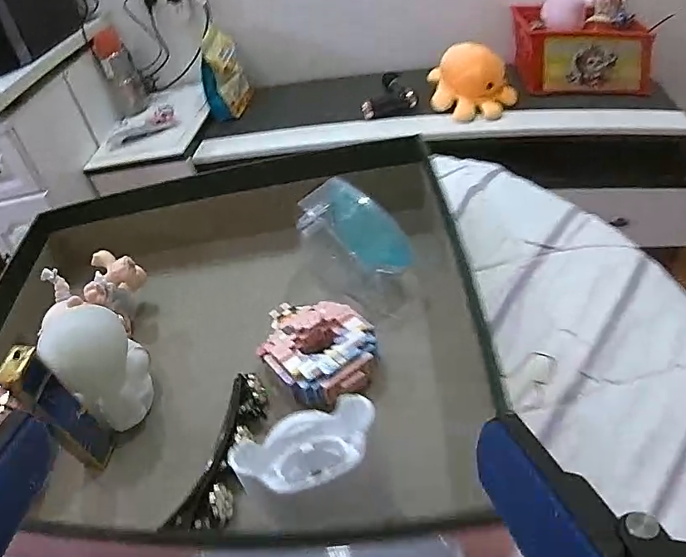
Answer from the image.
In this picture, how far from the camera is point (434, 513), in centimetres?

Maybe 19.5 centimetres.

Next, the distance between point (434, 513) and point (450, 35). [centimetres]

My estimate is 127.7 centimetres.

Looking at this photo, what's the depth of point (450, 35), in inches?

It's 47.9 inches away.

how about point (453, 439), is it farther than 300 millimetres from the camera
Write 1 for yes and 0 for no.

0

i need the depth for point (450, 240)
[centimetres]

It's 25.7 centimetres away.

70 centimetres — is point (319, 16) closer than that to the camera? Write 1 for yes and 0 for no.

0

